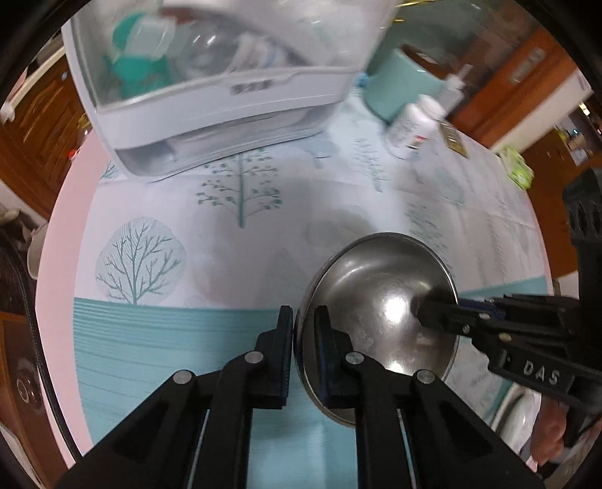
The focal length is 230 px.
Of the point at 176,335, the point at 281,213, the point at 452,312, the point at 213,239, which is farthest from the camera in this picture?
the point at 281,213

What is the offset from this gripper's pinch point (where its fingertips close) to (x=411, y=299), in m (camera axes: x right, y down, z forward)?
(0.072, -0.006, 0.004)

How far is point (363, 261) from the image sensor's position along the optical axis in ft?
0.413

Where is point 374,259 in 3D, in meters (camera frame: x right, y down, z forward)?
(0.042, 0.002, 0.127)

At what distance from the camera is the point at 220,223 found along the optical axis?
0.637 ft

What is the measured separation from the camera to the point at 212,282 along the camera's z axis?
0.178 m

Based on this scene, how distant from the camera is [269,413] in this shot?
0.157 metres

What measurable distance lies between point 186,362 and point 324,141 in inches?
10.75

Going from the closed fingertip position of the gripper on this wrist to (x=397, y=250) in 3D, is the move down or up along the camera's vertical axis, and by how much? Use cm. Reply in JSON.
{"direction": "up", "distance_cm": 3.8}

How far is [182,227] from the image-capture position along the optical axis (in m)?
0.184

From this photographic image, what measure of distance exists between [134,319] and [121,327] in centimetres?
1.6

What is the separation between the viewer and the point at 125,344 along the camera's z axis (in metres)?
0.142

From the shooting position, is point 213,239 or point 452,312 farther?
point 213,239

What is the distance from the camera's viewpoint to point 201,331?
165 mm

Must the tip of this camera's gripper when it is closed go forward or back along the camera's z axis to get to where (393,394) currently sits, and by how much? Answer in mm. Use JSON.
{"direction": "back", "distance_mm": 72}

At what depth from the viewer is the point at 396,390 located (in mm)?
65

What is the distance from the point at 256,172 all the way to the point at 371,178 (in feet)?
0.444

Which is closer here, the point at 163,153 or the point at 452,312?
the point at 452,312

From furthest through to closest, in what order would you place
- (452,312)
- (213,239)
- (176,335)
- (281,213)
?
(281,213), (213,239), (176,335), (452,312)

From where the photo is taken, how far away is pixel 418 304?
0.135 meters

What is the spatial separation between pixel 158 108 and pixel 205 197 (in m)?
0.102

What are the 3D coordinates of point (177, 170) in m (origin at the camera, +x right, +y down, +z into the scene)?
(-0.118, -0.082, 0.192)

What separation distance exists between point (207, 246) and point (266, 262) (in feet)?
0.173

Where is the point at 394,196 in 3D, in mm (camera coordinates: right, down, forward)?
(116, -71, 260)

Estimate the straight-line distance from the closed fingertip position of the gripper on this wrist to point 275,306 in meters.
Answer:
0.059

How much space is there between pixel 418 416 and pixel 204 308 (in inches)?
6.44

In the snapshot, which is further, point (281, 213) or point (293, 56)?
point (281, 213)
